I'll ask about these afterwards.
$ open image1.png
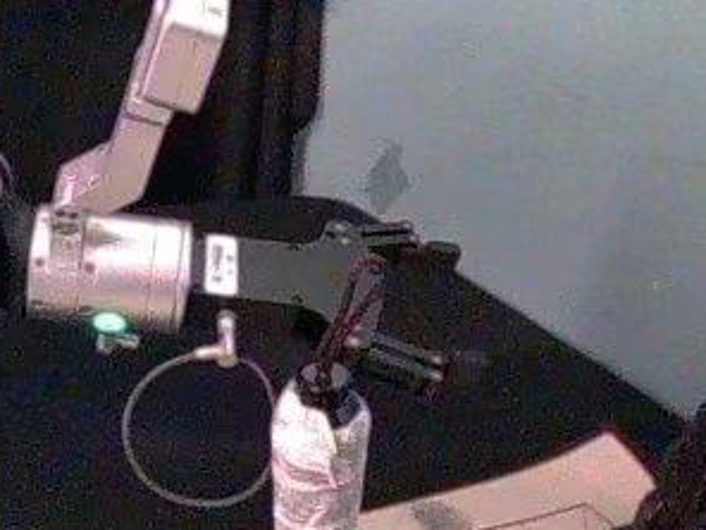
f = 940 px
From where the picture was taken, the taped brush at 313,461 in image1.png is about 13cm away.
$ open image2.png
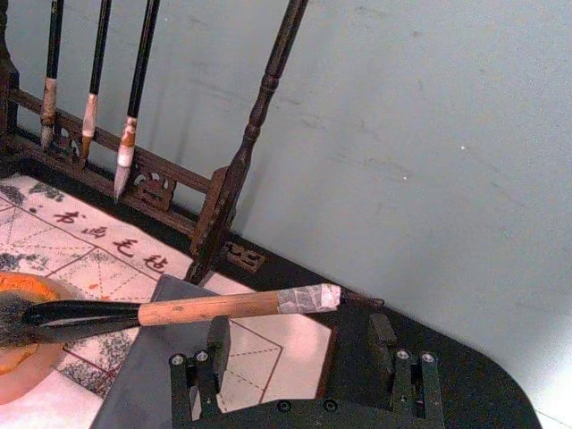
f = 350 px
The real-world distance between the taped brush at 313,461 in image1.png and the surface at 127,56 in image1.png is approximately 92cm.
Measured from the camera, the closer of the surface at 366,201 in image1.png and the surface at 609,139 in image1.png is the surface at 609,139 in image1.png.
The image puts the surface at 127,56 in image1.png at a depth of 99cm.
